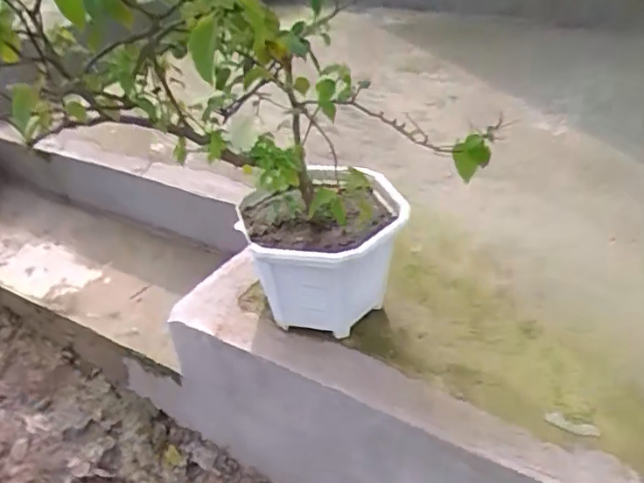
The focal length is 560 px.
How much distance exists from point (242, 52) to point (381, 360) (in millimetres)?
571

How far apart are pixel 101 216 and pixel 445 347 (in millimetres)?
1106

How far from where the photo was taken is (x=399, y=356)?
1016 mm

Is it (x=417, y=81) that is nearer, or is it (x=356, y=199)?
(x=356, y=199)

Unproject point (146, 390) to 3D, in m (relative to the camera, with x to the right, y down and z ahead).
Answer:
(-0.416, 0.354, 1.332)

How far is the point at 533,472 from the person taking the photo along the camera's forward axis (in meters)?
0.811

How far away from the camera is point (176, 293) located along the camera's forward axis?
143.1 centimetres

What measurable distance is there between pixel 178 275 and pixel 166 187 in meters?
0.242

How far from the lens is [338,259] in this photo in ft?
2.860

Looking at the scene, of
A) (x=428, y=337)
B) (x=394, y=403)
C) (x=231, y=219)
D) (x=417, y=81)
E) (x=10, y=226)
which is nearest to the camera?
(x=394, y=403)

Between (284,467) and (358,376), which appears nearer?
(358,376)

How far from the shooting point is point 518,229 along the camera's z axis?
118.1 centimetres

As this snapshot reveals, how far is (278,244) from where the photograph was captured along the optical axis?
94.1 cm

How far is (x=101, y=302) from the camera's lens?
1426 mm

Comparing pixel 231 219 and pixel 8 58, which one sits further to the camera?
pixel 231 219

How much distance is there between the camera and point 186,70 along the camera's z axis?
75.1 cm

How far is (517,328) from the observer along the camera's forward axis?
3.343 feet

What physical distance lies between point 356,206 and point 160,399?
0.685 metres

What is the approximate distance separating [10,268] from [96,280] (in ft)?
0.827

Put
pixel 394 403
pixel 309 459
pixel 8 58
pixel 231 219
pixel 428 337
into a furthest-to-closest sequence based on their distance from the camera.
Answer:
pixel 231 219 > pixel 309 459 > pixel 428 337 > pixel 394 403 > pixel 8 58

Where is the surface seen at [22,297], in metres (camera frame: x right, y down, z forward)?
(-0.775, 0.144, 1.453)

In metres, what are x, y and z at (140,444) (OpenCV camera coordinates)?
(-0.426, 0.475, 1.319)

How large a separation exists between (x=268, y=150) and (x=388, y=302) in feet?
1.337
